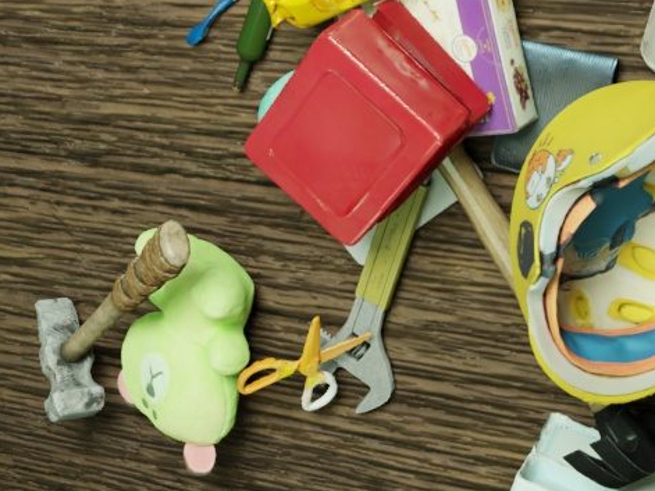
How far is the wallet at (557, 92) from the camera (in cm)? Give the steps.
Edge pixels: (557, 45), (517, 173)
Physical size across the view ≈ 10.5 cm
Size in pixels = √((557 - 517)² + (173 - 45)²) = 134 px
Focal length ≈ 1280 px
Distance from the camera = focal length · physical size / size in pixels = 1280 · 10.5 / 134 = 100.3 cm
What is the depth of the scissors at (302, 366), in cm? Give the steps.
Edge pixels: (239, 392), (371, 335)
Physical size across the view ≈ 12.6 cm
Size in pixels = √((371 - 239)² + (392 - 335)²) = 144 px
Distance from the camera = focal length · physical size / size in pixels = 1280 · 12.6 / 144 = 112.0 cm
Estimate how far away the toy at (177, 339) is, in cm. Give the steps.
Edge pixels: (235, 260), (155, 427)
Physical size across the view ≈ 16.8 cm
Size in pixels = √((235 - 155)² + (427 - 260)²) = 185 px
Distance from the camera = focal length · physical size / size in pixels = 1280 · 16.8 / 185 = 116.2 cm
